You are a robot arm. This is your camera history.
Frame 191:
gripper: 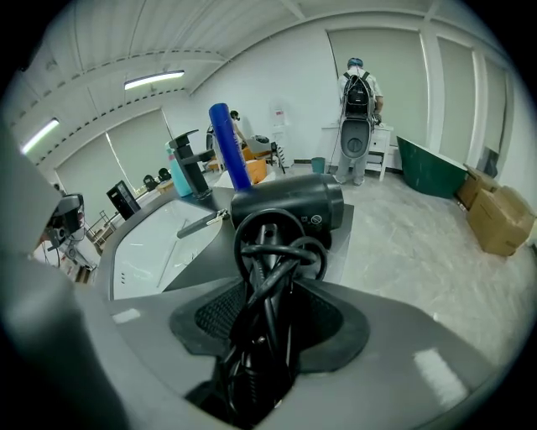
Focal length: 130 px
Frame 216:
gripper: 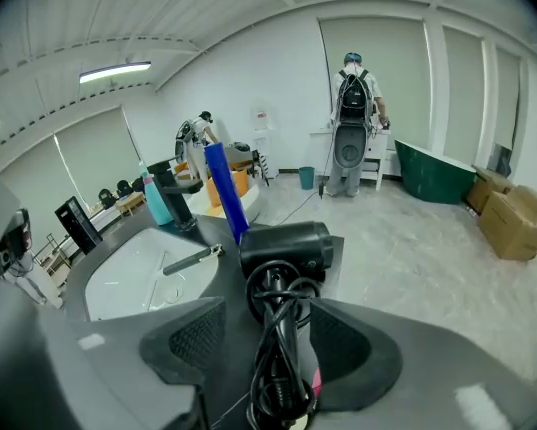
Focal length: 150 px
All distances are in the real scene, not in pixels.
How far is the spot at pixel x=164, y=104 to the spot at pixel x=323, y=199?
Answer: 4.63 metres
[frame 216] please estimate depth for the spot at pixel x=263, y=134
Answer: 2.45 metres
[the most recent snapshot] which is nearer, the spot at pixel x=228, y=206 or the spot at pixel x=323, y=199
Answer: the spot at pixel x=228, y=206
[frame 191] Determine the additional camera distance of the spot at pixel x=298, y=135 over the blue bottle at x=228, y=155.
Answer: 2.16 metres
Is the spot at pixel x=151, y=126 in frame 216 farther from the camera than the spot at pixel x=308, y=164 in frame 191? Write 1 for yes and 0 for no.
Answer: 1
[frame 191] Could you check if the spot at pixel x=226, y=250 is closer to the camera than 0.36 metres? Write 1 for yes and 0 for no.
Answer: 1
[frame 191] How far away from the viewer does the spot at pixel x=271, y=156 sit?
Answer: 2.03 metres
